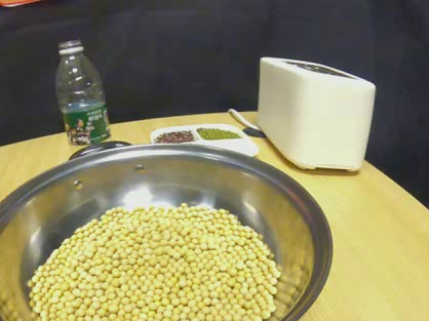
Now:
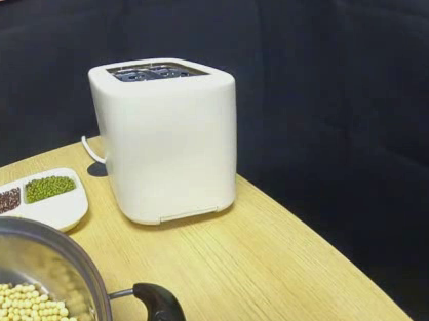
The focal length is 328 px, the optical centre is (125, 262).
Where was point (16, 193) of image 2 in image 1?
[189, 133]
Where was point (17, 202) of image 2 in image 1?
[192, 139]
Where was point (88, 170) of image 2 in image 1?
[244, 131]
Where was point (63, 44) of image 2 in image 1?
[221, 35]
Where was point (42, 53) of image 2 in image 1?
[206, 38]
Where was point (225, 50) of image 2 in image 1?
[345, 65]
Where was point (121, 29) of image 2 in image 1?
[268, 33]
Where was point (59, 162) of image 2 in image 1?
[218, 121]
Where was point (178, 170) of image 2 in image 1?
[332, 134]
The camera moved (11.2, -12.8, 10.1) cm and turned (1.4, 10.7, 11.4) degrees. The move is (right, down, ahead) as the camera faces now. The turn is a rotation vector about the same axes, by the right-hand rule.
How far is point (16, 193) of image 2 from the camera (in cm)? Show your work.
Match in image 1: (189, 133)
Lens distortion: too large to triangulate
Estimated depth ≈ 41.6 cm
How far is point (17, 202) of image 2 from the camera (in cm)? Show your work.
Match in image 1: (192, 139)
Lens distortion: too large to triangulate
Estimated depth ≈ 39.8 cm
